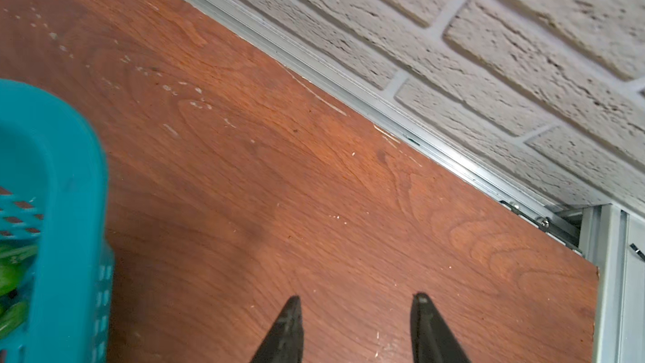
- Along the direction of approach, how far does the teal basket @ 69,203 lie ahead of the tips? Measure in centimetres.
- Around 2.0 centimetres forward.
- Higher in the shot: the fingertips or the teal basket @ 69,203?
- The teal basket @ 69,203 is higher in the shot.
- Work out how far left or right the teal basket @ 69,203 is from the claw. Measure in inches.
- I'd say 4.0 inches left.
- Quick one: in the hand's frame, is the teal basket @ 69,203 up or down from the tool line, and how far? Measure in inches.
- The gripper should go 1.0 inches up.
